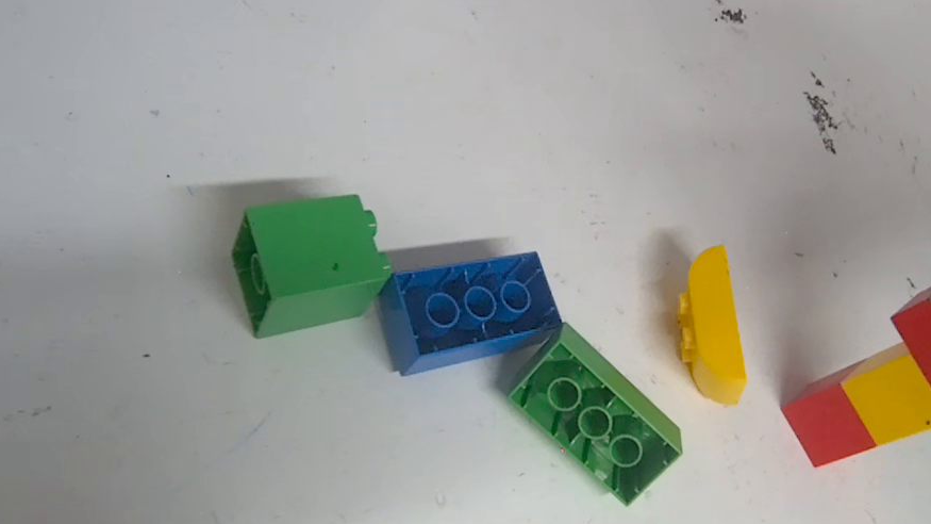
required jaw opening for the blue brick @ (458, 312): 4 cm.
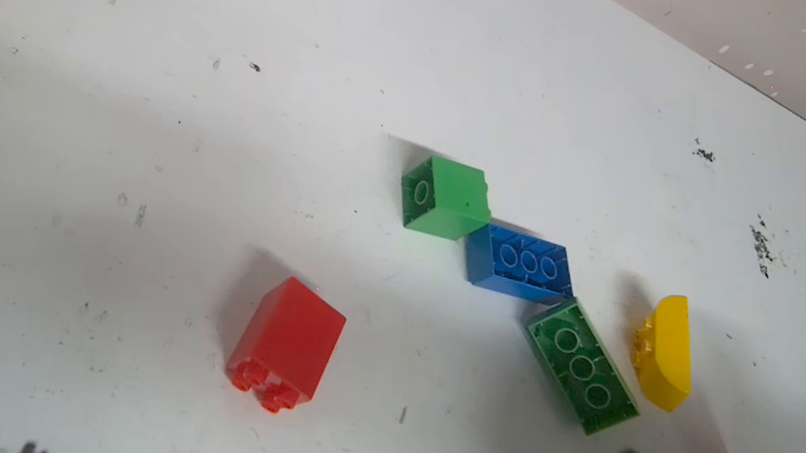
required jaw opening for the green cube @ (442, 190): 5 cm.
